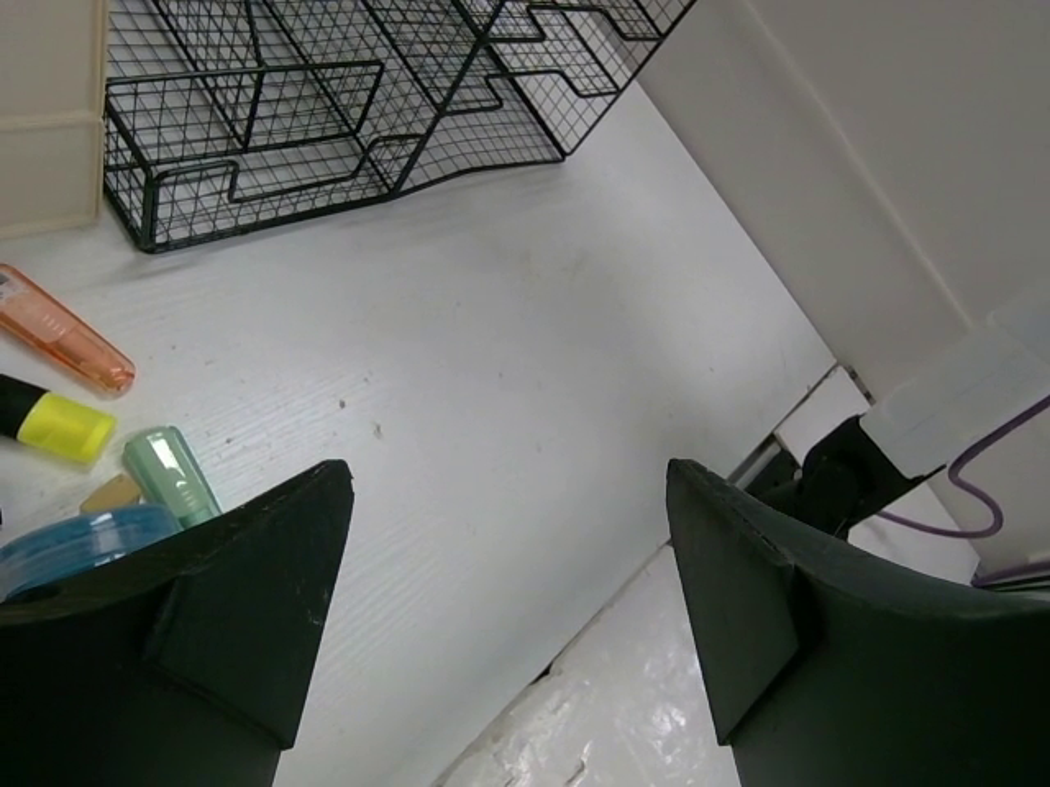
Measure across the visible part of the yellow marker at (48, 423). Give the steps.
Actual size ≈ 2.6 cm
Edge pixels: (39, 447), (60, 396)
Size in the image = √((60 - 39)² + (447 - 396)²) = 55 px
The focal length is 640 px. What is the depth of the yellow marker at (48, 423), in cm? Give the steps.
Depth = focal length × actual size / size in the image = 640 × 2.6 / 55 = 30.3 cm
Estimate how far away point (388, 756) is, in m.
0.328
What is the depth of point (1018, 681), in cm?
4.7
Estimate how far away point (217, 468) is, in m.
0.342
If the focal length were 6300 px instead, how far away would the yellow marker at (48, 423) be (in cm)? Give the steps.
Depth = focal length × actual size / size in the image = 6300 × 2.6 / 55 = 297.8 cm
